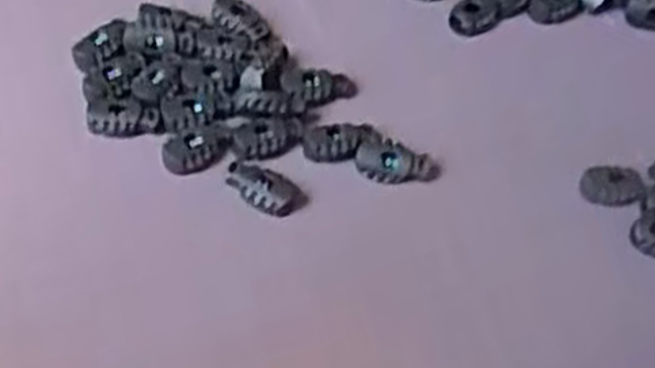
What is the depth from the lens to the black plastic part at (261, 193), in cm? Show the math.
Edge pixels: (227, 167), (300, 208)
True size across the view ≈ 3.2 cm
Size in pixels = √((300 − 227)² + (208 − 167)²) = 84 px
Focal length ≈ 1060 px
Depth = focal length × true size / size in pixels = 1060 × 3.2 / 84 = 40.4 cm
